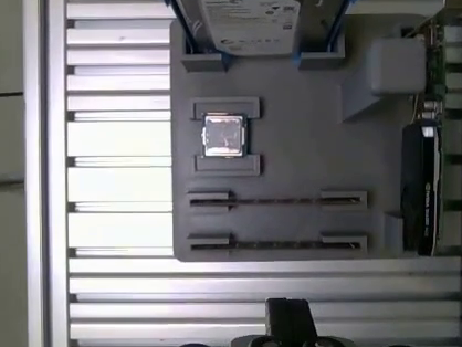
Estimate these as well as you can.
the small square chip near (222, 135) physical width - 3.4cm
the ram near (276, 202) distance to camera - 36.6cm
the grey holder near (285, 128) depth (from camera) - 36.7cm
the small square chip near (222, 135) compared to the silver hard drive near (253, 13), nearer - The silver hard drive
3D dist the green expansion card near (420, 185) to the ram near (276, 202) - 11.8cm
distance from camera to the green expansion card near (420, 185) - 29.8cm
